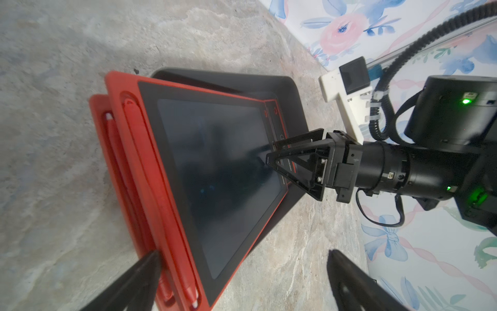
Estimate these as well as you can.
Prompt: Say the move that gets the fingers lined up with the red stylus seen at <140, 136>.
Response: 0.054 m left, 0.057 m up.

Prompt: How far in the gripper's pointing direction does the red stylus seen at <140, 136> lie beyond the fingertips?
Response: 0.022 m.

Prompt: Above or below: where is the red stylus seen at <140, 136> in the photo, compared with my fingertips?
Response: Above.

